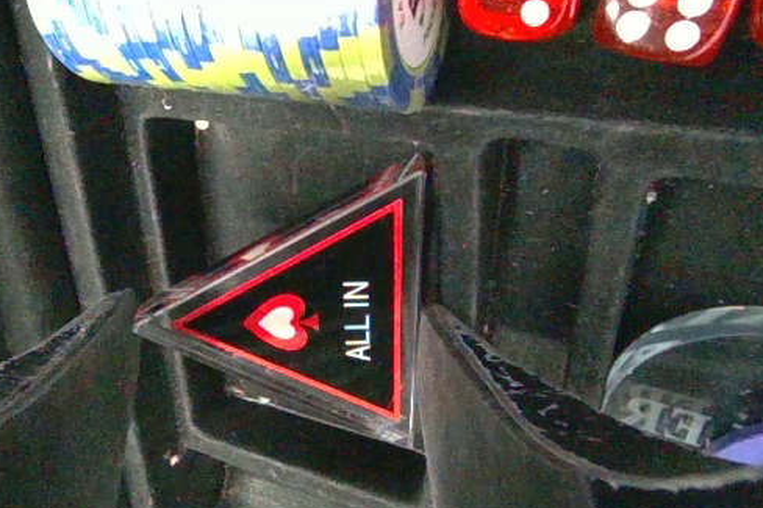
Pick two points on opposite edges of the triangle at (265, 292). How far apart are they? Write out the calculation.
Real span: about 5.1 cm
Edges: (173, 287), (416, 301)
Span in the image = sqrt((416 - 173)^2 + (301 - 287)^2) = 243 px
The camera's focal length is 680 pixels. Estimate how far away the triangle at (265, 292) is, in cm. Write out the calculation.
Depth = focal length * real span / span in the image = 680 * 5.1 / 243 = 14.3 cm
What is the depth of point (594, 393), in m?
0.138
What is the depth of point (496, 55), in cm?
11.9
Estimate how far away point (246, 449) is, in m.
0.187
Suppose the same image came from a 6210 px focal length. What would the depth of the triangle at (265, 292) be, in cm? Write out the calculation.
Depth = focal length * real span / span in the image = 6210 * 5.1 / 243 = 130.3 cm
